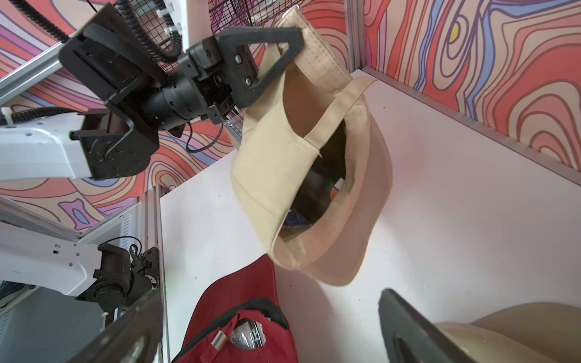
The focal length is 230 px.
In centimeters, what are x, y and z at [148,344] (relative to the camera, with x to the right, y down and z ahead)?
(-5.3, 5.6, 8.1)

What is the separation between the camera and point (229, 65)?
0.678 feet

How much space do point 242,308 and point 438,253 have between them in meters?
0.321

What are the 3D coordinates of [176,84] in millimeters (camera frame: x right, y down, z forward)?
(-114, -90, 212)

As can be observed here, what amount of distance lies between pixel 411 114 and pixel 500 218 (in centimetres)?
26.1

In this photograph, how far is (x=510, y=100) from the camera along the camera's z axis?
1.422 ft

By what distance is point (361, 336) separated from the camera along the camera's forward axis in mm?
345

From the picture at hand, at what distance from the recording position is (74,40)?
6.71 inches

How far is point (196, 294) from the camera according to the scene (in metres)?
0.447

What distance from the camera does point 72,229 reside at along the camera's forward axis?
0.630m

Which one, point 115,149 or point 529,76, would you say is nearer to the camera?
point 115,149

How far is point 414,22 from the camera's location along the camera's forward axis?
51.0 centimetres

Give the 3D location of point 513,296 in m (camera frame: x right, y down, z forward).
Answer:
(0.292, 0.141, 0.328)

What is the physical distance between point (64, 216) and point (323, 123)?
0.804 metres

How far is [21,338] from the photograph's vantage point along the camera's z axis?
0.498 meters

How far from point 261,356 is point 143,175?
21.96 inches

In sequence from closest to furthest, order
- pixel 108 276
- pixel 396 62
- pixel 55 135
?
pixel 55 135, pixel 108 276, pixel 396 62

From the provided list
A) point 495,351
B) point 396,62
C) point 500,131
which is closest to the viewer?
point 495,351

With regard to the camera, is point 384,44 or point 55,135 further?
point 384,44

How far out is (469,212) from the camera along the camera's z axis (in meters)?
0.397

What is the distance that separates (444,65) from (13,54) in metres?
0.853

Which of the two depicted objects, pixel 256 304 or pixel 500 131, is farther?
pixel 500 131

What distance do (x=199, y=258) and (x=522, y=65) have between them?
0.677 m
